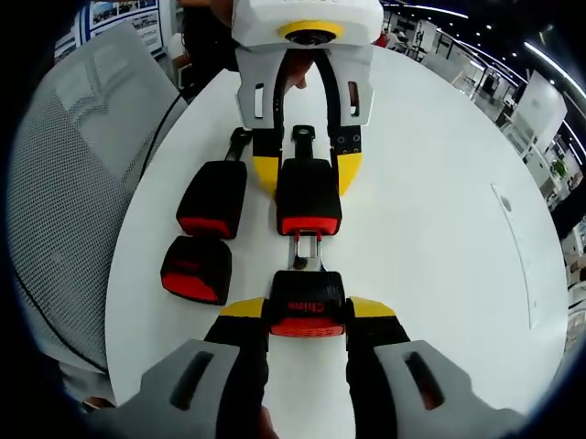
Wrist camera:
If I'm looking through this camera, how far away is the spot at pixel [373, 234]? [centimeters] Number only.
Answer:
17.4
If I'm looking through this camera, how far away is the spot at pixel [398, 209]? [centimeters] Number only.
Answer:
19.3
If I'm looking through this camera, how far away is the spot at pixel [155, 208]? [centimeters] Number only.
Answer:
16.9
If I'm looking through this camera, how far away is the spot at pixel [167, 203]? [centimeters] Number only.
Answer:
17.3
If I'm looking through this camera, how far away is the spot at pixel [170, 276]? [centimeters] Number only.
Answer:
10.7
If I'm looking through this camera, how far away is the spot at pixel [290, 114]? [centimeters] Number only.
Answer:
27.0
